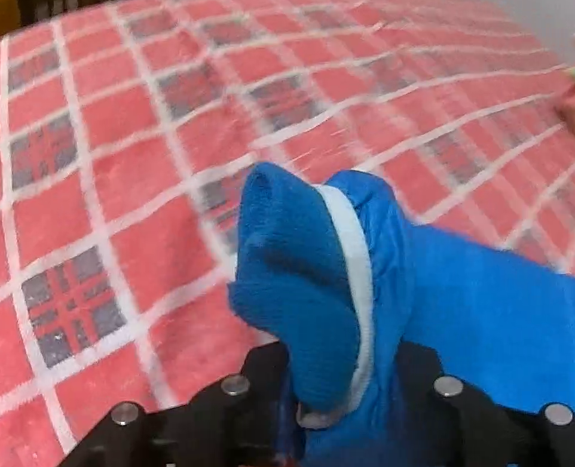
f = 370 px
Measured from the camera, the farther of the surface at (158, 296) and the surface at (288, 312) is the surface at (158, 296).
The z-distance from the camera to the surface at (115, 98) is 20.6 centimetres.
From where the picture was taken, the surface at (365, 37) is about 30.6 centimetres away.
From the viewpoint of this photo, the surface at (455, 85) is 30.3 centimetres away.
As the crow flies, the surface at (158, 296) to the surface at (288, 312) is 8.4 centimetres.
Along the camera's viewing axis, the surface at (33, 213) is 15.8 centimetres out.
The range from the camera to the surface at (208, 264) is 16.7 centimetres.
